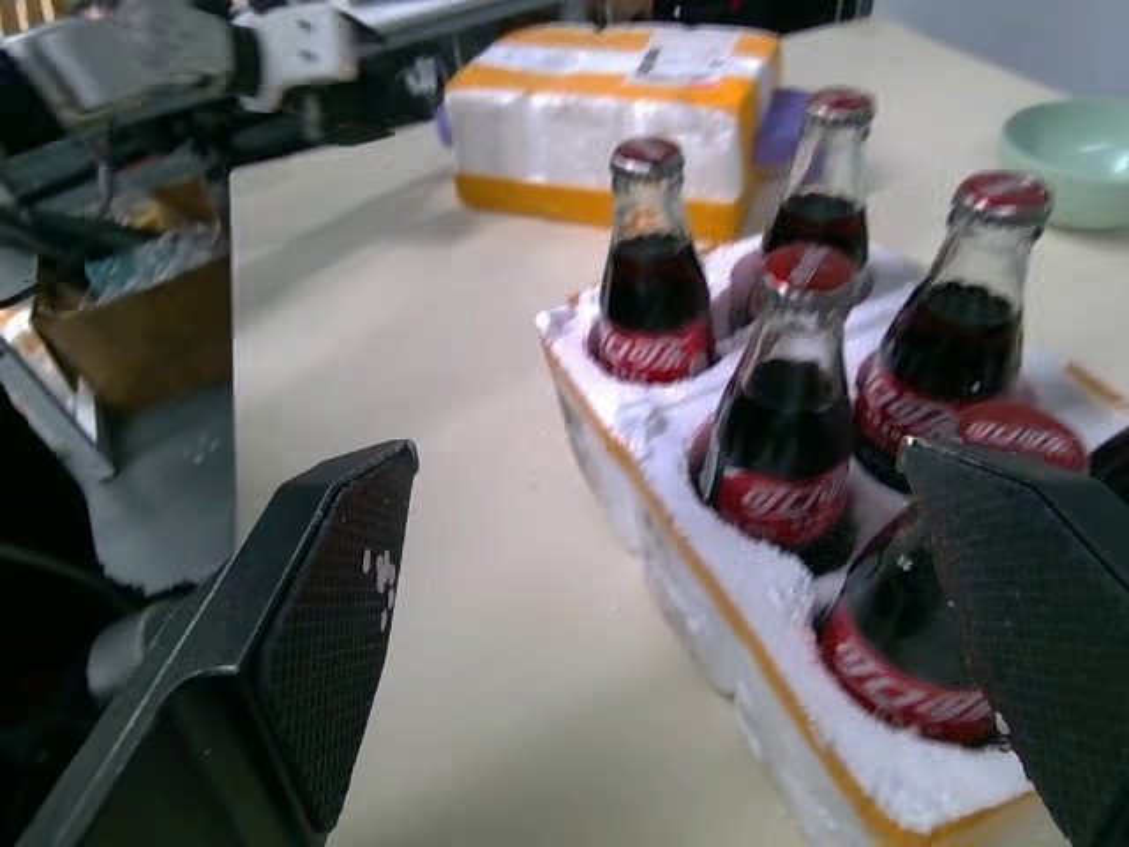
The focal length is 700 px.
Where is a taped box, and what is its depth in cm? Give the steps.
Pixel: (542, 106)
Endpoints: (445, 95), (754, 138)
Span in pixels = √((754 - 445)² + (138 - 95)²) = 312 px
True span ≈ 23.8 cm
Distance = focal length × true span / span in pixels = 700 × 23.8 / 312 = 53.4 cm
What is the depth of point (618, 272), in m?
0.285
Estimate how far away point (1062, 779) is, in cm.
6.9
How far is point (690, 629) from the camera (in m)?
0.281
